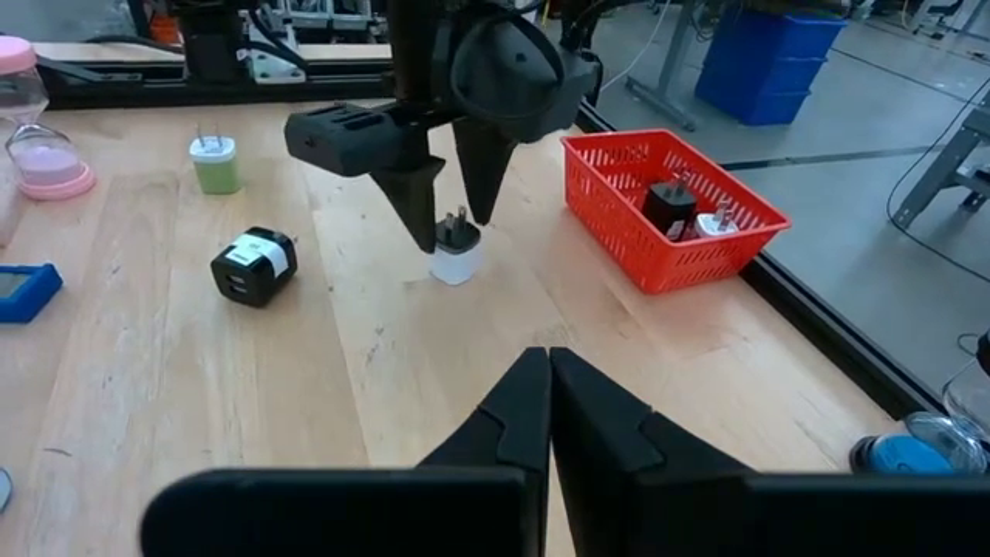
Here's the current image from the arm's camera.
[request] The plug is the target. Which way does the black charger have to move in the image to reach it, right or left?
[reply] right
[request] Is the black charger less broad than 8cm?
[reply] yes
